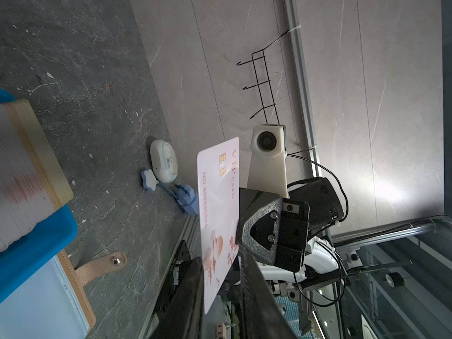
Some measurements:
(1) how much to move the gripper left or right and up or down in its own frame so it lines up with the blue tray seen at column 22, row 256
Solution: left by 6.4 inches and down by 1.8 inches
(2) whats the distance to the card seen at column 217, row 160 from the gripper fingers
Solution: approx. 2.0 inches
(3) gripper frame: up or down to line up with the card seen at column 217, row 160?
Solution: up
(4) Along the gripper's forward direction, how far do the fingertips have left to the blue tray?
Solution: approx. 1.7 inches
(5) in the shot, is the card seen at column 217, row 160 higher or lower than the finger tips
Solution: higher
